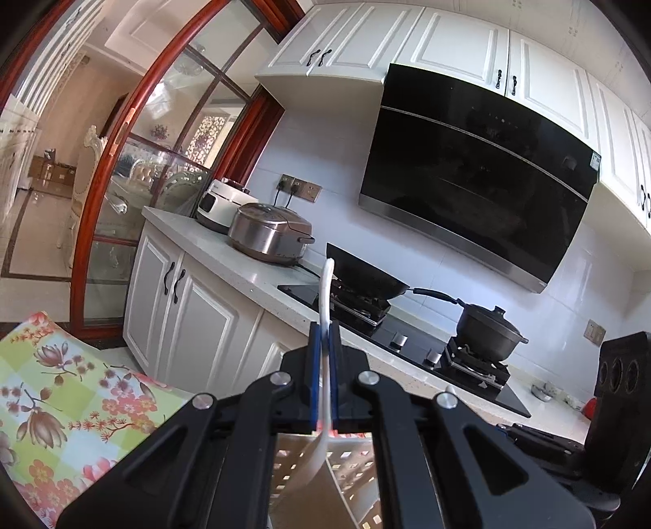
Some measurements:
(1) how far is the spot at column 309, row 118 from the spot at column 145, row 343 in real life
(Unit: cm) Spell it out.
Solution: One hundred forty-six centimetres
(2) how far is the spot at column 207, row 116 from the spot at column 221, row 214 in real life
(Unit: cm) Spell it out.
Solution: Sixty-one centimetres
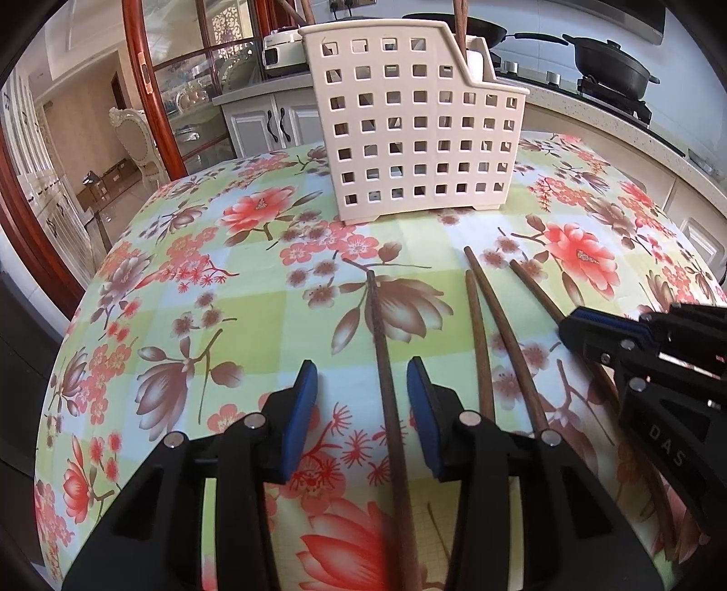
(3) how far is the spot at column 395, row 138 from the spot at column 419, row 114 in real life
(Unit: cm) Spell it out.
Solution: Two centimetres
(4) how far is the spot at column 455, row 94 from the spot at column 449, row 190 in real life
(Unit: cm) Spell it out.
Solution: Eight centimetres
